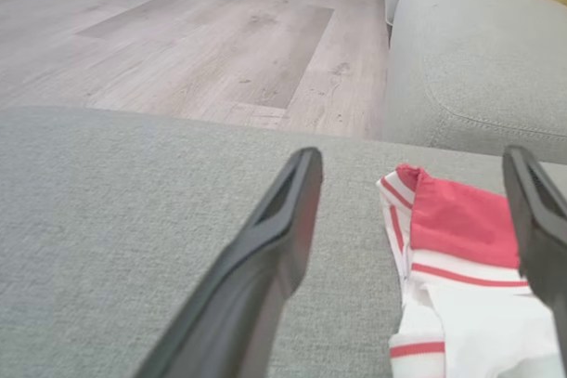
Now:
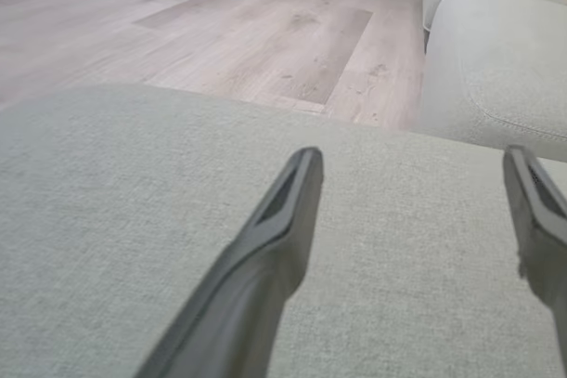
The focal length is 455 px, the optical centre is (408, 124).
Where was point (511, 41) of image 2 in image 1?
[473, 32]
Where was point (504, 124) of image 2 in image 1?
[468, 122]
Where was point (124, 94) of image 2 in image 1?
[31, 120]
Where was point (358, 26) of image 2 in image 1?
[319, 24]
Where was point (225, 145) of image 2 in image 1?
[143, 174]
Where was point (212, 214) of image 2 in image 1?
[115, 265]
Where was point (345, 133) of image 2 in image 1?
[288, 148]
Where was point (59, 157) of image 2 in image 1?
out of view
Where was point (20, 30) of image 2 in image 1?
out of view
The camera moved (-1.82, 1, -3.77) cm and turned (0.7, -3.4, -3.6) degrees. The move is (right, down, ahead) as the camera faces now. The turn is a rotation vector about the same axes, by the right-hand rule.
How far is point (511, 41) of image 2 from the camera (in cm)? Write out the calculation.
In image 1: (473, 32)
Lens distortion: small
Without the rotation = (473, 32) rotated by (-0.7, 3.4, 3.6) degrees = (506, 42)
Disparity in x = 506 - 511 = -5 px, too small to triangulate
Estimated depth ≈ 84.5 cm
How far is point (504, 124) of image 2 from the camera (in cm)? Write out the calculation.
In image 1: (468, 122)
Lens distortion: small
Without the rotation = (468, 122) rotated by (-0.7, 3.4, 3.6) degrees = (496, 132)
Disparity in x = 496 - 504 = -8 px, too small to triangulate
Estimated depth ≈ 58.3 cm
